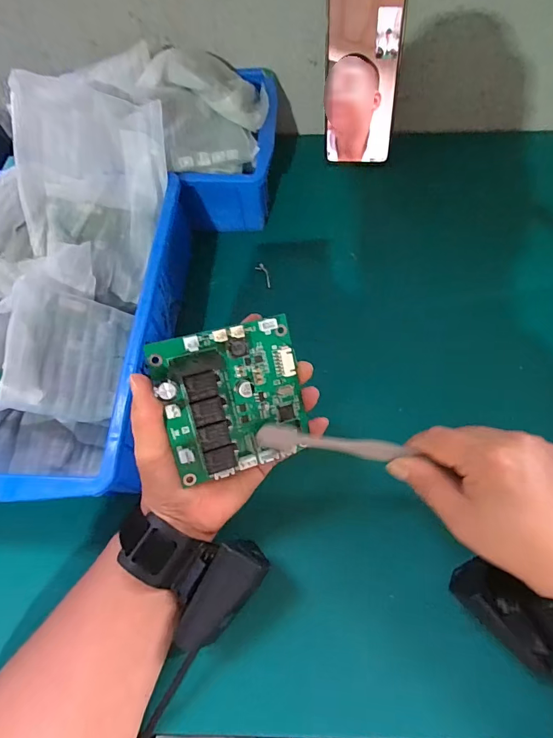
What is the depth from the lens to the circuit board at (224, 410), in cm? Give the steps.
Edges: (153, 393), (296, 357)
Actual span across the line of sight ≈ 9.2 cm
Apparent span = √((296 - 153)² + (393 - 357)²) = 147 px
Focal length ≈ 410 px
Distance from the camera = focal length · actual span / apparent span = 410 · 9.2 / 147 = 25.7 cm
